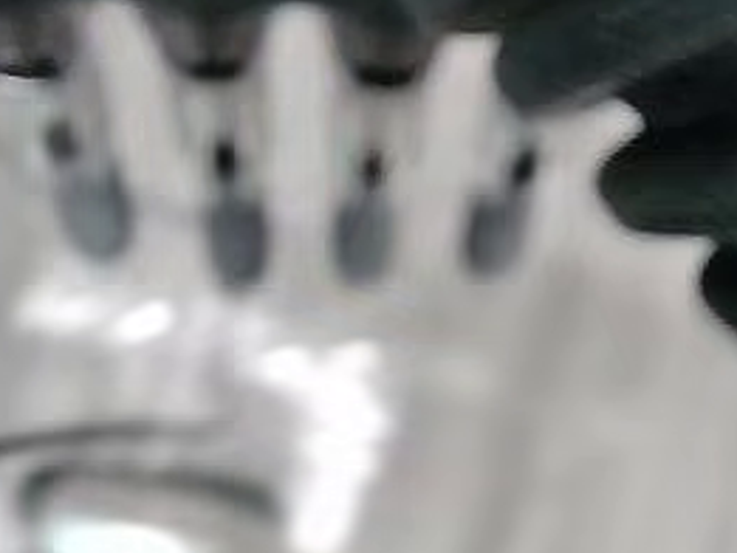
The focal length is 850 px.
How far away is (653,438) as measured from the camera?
0.640m

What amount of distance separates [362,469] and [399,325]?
10.3cm

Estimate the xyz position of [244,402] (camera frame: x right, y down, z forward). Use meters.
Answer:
(-0.083, 0.085, 0.573)

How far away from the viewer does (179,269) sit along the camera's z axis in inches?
22.61

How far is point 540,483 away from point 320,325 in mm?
195

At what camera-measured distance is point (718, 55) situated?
7.1cm

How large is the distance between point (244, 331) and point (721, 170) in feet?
1.698

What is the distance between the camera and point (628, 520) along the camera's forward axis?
62.8 centimetres

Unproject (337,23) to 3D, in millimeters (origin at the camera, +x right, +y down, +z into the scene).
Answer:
(-4, -29, 110)

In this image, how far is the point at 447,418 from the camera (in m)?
0.606

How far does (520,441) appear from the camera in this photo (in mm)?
617

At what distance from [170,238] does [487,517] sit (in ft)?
0.964

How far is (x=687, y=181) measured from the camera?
0.079m

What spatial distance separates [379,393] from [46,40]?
0.502 metres

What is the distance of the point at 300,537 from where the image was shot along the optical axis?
1.869 feet

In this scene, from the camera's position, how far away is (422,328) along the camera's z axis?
0.609 metres

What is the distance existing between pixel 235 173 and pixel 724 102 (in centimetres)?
9.1

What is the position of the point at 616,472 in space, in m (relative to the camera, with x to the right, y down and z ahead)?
(0.179, 0.143, 0.630)
